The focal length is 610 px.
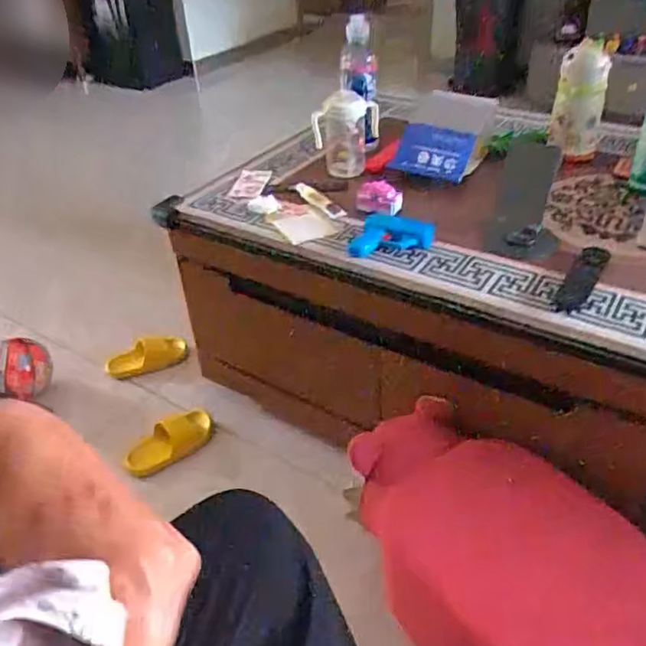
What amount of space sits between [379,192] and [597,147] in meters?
0.416

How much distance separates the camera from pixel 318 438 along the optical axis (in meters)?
1.086

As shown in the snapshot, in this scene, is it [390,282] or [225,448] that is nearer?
[390,282]

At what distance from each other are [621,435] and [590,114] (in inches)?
22.17

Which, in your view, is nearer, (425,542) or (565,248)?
(425,542)

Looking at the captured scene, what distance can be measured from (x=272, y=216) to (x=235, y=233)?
70mm

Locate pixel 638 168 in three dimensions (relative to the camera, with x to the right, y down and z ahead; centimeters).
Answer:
(49.3, -24.2, 94.6)

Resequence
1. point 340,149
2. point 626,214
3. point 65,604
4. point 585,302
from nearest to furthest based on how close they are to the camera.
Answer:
1. point 65,604
2. point 585,302
3. point 626,214
4. point 340,149

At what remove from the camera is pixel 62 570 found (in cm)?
20.5

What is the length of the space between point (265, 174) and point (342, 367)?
377 millimetres

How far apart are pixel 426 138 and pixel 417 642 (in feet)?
2.517

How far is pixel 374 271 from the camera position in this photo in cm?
84.8

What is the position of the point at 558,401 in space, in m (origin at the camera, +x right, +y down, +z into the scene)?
(0.293, 0.098, 0.754)

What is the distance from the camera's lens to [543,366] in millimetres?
751

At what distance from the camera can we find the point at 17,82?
2.259 m

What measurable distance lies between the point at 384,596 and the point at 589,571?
259mm

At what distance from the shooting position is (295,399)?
1.082 metres

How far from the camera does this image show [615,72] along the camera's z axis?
7.695ft

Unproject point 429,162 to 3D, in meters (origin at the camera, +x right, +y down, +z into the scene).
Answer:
(0.177, -0.268, 1.011)

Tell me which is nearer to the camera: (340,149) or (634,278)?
(634,278)

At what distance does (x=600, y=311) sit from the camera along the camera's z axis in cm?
71.9

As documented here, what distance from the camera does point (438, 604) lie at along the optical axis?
758 mm

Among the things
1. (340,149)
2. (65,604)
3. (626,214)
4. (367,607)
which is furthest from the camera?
(340,149)
